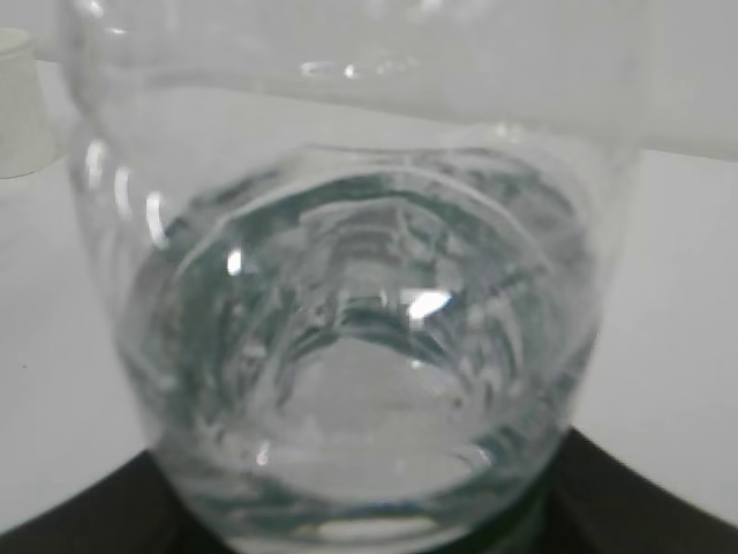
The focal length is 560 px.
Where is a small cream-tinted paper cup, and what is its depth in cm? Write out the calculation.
Pixel: (27, 137)
Edges: (28, 34), (28, 172)
Span in the image = 172 - 34 = 138 px
Real span ~ 9.3 cm
Distance = focal length * real span / span in the image = 560 * 9.3 / 138 = 37.7 cm
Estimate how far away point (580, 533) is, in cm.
6.1
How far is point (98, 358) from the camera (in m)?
0.26
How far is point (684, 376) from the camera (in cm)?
23.6
